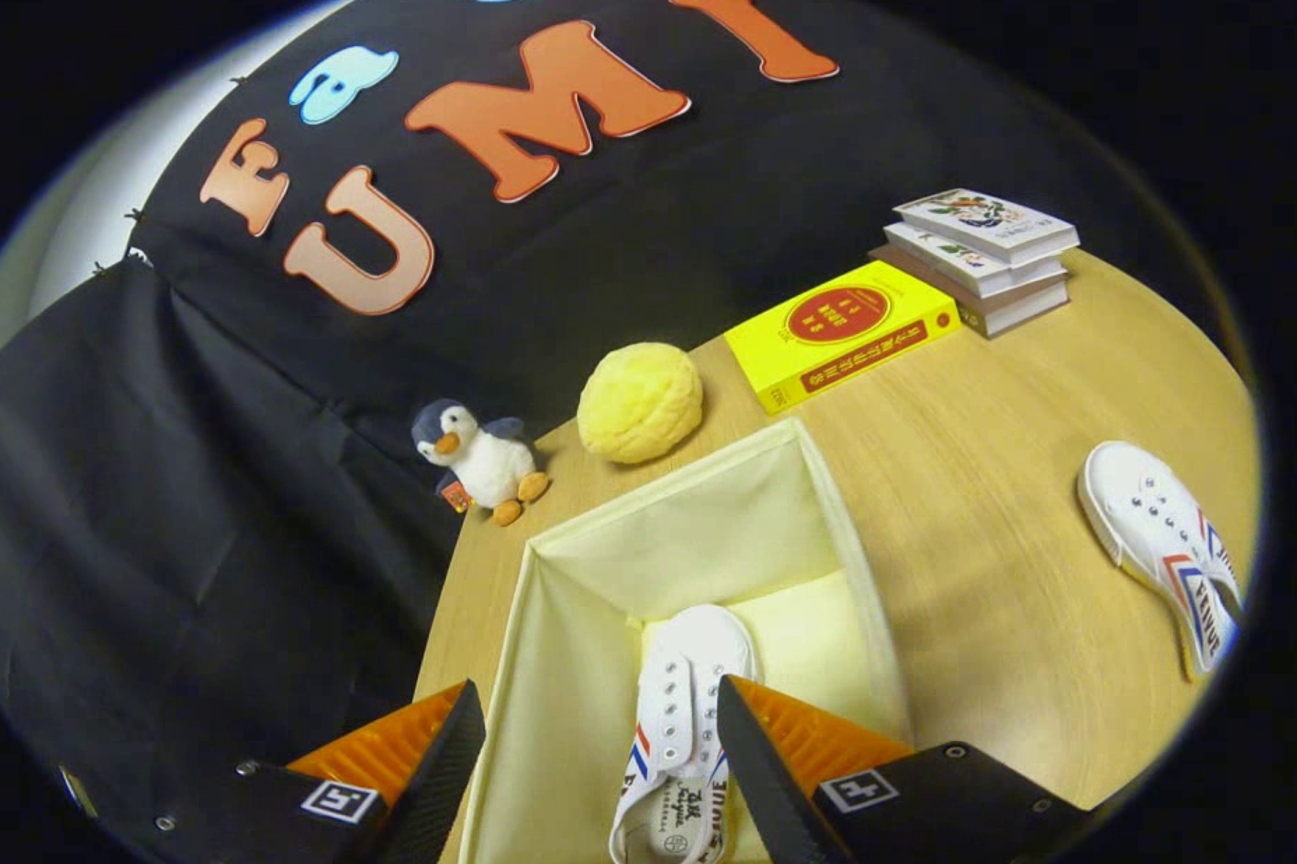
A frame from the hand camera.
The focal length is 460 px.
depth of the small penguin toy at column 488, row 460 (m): 0.661
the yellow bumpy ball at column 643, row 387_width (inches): 5.8
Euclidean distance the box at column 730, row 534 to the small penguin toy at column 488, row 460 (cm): 46.4
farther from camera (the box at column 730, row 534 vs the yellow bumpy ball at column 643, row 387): yellow bumpy ball
